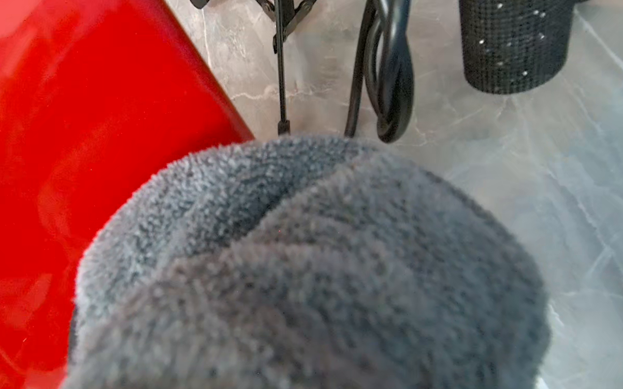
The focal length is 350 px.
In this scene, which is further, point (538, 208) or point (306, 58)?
point (306, 58)

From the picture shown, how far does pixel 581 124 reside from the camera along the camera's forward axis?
225 mm

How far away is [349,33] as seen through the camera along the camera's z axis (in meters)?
0.277

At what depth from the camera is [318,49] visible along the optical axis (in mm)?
277

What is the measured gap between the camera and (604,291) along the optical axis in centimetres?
19.8

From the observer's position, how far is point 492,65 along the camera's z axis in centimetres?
18.6

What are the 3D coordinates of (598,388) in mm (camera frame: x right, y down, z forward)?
(127, 83, 186)

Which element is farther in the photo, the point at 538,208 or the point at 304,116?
the point at 304,116

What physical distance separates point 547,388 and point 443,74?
0.173 metres

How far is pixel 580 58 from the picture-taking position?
0.237 metres

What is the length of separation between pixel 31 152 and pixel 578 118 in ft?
0.855

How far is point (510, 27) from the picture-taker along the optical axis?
173 mm

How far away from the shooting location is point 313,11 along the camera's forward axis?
291 mm

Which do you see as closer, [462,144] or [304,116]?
[462,144]

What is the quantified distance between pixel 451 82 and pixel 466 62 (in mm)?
53

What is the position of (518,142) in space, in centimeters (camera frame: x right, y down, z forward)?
(11.5, -2.7, 22.7)

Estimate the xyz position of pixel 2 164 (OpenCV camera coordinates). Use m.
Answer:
(-0.065, -0.006, 0.062)

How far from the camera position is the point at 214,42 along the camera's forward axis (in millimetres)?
305

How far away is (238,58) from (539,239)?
0.237 meters

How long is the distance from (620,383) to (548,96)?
0.140 meters

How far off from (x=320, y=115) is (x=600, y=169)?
0.509ft
